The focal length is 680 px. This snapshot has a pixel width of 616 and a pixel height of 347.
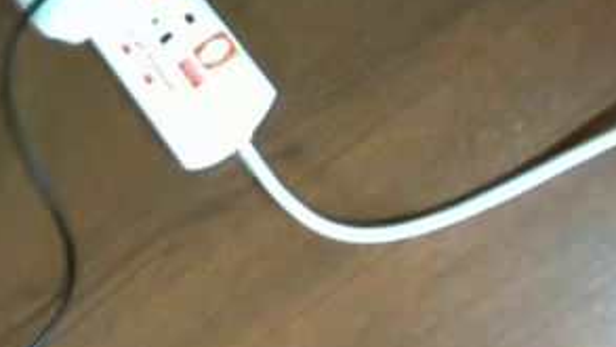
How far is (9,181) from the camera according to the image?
0.425 m

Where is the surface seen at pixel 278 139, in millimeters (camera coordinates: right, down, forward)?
(-19, -20, 409)

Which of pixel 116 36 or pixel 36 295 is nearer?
pixel 116 36

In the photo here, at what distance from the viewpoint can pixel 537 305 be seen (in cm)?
39.3

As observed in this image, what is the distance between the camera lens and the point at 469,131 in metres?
0.399

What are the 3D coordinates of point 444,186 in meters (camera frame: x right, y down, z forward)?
(0.073, 0.007, 0.399)

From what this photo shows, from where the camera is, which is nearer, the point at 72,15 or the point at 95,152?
the point at 72,15

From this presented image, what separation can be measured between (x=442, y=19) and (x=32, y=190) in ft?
0.893

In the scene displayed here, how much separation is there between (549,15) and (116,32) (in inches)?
9.55

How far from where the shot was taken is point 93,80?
1.382 ft

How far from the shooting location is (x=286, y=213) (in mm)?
407

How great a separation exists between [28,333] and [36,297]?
2.4cm

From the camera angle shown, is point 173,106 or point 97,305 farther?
point 97,305

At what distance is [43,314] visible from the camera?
41.9 centimetres

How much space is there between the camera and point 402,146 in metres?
0.402

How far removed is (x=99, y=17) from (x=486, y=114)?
225 mm

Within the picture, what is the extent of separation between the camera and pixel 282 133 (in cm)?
40.8

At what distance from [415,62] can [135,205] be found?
0.612 ft

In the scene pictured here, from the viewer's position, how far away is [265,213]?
40.8 cm

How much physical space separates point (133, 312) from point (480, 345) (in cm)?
19.9

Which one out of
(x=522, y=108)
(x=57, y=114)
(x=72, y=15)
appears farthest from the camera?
(x=57, y=114)

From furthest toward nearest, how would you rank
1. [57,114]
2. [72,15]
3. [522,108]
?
[57,114]
[522,108]
[72,15]

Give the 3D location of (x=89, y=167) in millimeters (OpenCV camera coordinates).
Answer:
(-139, -4, 420)
